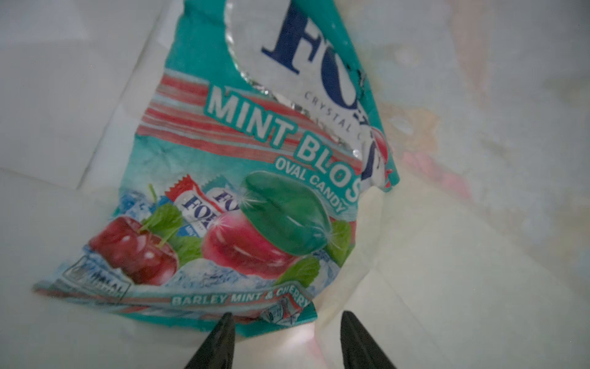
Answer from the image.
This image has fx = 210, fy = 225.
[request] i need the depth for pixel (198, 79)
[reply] Approximately 61 millimeters.
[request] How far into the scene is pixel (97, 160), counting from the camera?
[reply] Approximately 93 millimeters.
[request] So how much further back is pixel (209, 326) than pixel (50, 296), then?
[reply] Approximately 36 millimeters.
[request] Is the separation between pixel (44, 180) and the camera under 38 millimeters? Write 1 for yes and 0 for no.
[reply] 0
